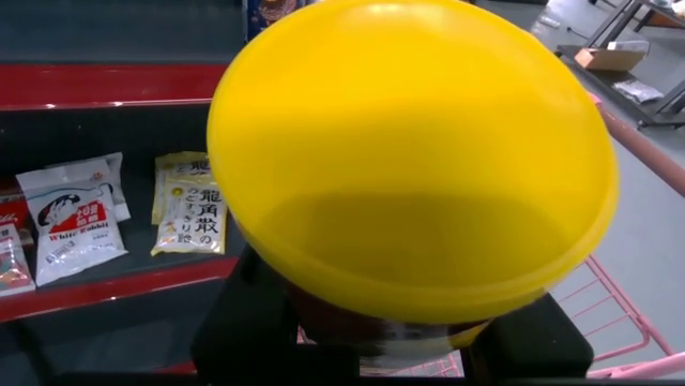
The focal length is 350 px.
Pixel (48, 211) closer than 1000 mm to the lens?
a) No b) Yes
b
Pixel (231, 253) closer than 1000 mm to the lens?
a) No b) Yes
b
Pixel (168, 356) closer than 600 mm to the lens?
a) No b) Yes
a
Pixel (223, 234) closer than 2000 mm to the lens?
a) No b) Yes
b
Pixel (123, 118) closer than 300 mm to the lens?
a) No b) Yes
a
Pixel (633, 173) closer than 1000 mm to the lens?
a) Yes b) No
b
